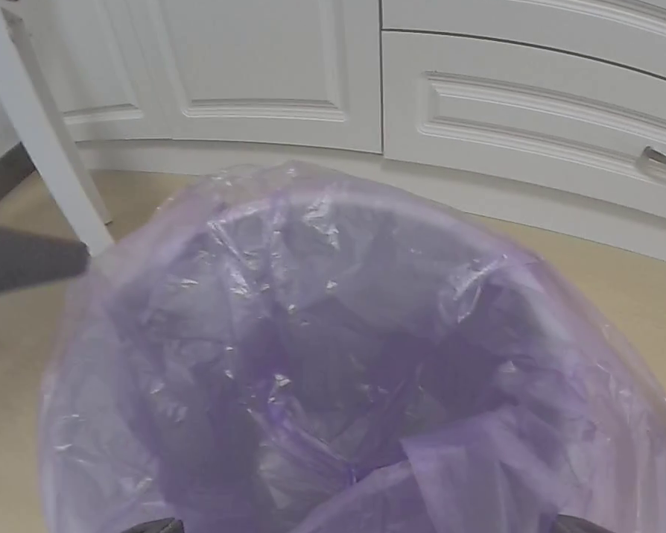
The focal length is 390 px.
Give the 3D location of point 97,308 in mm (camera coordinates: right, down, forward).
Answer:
(-117, 17, 174)

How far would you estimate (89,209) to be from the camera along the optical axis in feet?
1.056

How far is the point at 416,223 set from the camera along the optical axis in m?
0.205

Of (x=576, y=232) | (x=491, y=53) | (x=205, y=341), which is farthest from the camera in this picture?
(x=576, y=232)

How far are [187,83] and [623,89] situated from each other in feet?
2.037

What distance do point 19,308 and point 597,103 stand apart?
89.2 centimetres

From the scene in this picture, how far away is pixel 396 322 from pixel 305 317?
0.057 m

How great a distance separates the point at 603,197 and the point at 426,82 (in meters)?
0.286

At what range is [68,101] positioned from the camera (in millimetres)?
714

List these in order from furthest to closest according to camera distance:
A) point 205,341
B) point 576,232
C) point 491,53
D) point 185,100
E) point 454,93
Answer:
point 185,100 > point 576,232 > point 454,93 > point 491,53 > point 205,341

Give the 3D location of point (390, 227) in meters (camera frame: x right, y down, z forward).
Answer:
(0.031, -0.021, 0.211)

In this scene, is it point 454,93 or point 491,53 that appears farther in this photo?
point 454,93

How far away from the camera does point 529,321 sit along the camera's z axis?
0.153m

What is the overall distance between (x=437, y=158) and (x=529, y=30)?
0.689 feet

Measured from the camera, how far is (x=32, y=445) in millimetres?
370

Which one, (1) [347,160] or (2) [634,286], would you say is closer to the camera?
(2) [634,286]

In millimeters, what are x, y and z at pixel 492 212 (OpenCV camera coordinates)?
(243, -88, 567)

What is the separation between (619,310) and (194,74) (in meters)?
0.715

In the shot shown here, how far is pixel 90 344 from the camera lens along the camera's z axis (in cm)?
16.6

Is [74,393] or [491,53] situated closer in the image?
[74,393]

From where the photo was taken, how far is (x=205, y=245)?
0.214m

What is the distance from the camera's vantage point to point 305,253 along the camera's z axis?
227mm

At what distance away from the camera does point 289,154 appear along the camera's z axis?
638 mm
